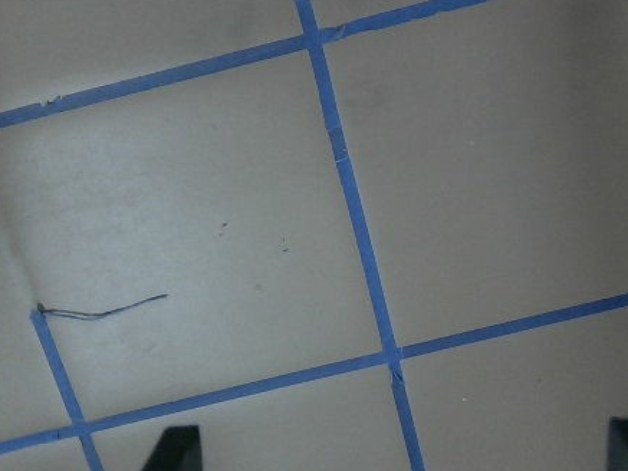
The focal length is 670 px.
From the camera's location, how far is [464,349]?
50.7 centimetres

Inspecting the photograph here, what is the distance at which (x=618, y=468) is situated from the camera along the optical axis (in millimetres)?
138

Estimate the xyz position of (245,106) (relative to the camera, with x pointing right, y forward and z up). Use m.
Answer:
(-0.047, 0.458, 0.088)

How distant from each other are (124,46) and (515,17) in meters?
0.263

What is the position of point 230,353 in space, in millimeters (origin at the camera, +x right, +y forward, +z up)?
(-62, 513, -89)

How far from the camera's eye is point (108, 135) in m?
0.468

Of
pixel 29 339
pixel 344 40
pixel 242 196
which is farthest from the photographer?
pixel 29 339

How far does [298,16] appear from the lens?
1.441ft

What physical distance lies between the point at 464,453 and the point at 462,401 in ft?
0.150

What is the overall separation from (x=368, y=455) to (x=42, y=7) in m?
0.404

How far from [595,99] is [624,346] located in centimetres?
19.1

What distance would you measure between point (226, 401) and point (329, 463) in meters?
0.096

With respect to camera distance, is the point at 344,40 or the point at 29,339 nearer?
the point at 344,40

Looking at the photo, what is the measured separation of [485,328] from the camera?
0.501 metres

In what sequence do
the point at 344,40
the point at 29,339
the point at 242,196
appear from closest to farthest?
the point at 344,40
the point at 242,196
the point at 29,339

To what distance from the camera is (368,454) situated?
0.536 metres

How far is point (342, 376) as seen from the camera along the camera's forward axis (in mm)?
516

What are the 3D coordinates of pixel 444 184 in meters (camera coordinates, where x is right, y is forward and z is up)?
(0.093, 0.470, 0.036)

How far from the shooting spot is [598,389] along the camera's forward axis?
0.513m

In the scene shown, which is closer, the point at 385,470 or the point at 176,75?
the point at 176,75

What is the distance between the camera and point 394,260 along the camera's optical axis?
48.8cm

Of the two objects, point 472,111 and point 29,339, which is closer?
point 472,111

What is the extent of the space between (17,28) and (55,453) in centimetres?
32.1
